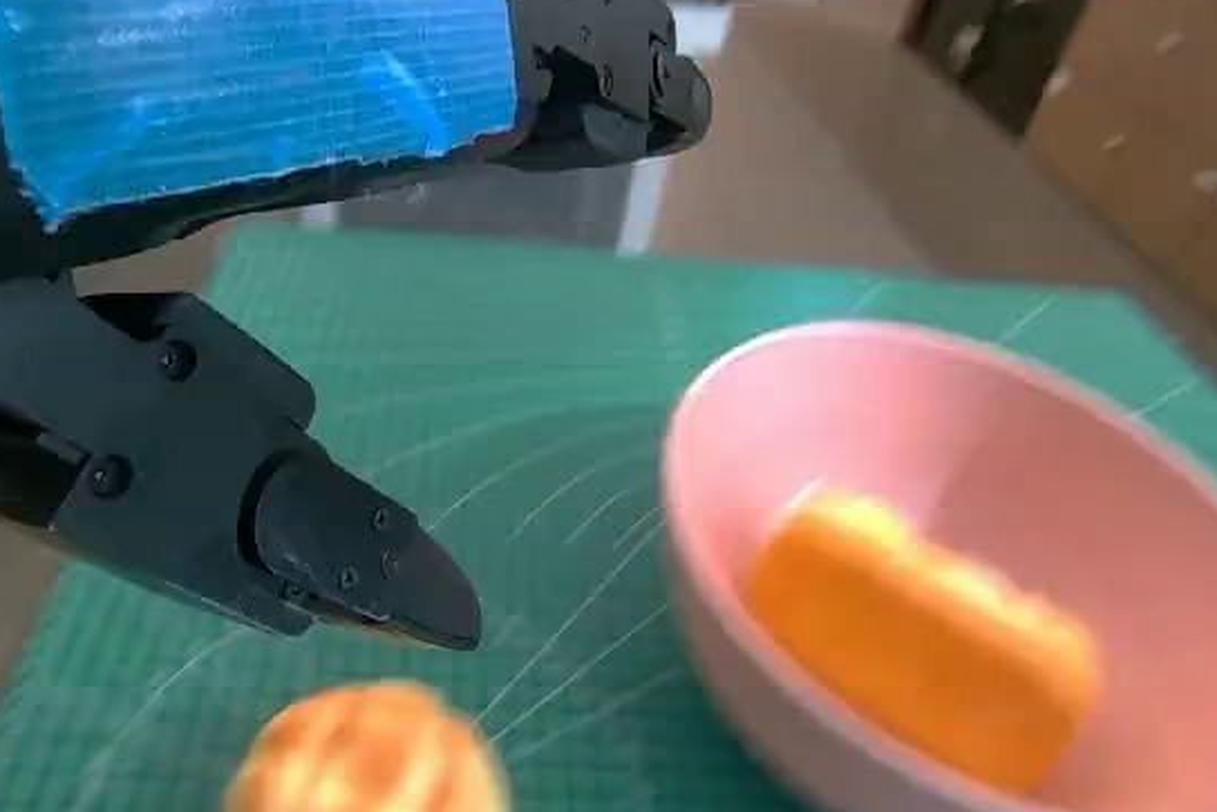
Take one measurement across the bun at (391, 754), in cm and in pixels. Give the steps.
Real span ≈ 6.9 cm
Edge pixels: (244, 754), (493, 754)
Apparent span = 493 − 244 = 249 px
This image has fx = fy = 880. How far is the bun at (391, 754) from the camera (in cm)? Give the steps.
Distance = focal length × real span ÷ apparent span = 880 × 6.9 ÷ 249 = 24.4 cm
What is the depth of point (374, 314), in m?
0.480
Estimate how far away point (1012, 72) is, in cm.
249.2
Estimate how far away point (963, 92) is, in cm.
276.5
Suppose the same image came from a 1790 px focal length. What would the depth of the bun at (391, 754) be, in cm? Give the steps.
Distance = focal length × real span ÷ apparent span = 1790 × 6.9 ÷ 249 = 49.6 cm
